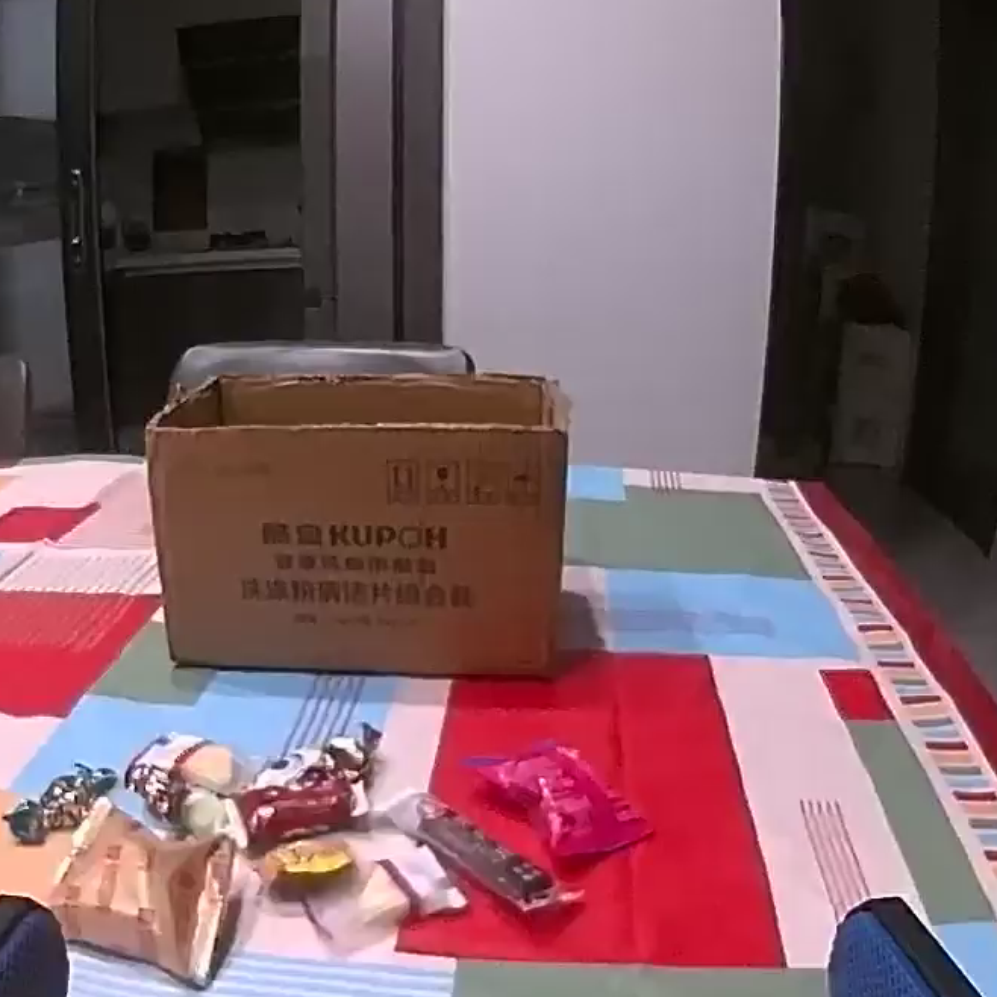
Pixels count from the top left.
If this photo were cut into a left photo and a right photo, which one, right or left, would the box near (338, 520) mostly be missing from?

right

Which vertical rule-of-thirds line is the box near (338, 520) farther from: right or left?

right

